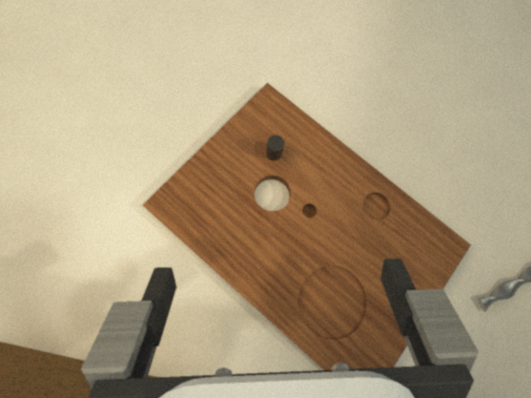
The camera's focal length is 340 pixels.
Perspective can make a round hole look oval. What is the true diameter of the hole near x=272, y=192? Approx. 26mm
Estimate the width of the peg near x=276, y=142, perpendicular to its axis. Approx. 12mm
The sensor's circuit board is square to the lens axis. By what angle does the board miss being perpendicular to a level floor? Approx. 77°
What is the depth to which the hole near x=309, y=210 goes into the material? Approx. 10mm
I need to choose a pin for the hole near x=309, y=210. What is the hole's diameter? Approx. 10mm
